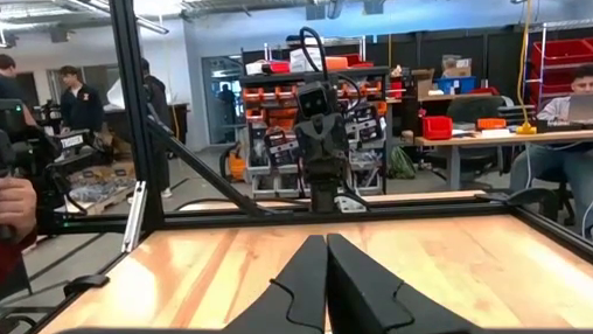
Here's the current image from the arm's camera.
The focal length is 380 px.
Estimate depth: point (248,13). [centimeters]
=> The camera is 520.6 cm from point (248,13).
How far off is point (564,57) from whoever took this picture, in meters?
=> Somewhere near 3.484 m.
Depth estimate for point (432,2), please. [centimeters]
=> I'd say 485.9 cm.
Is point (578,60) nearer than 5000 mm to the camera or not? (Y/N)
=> Y
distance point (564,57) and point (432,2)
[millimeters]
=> approx 1887 mm
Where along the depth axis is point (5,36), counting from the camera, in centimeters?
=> Depth: 492.6 cm.
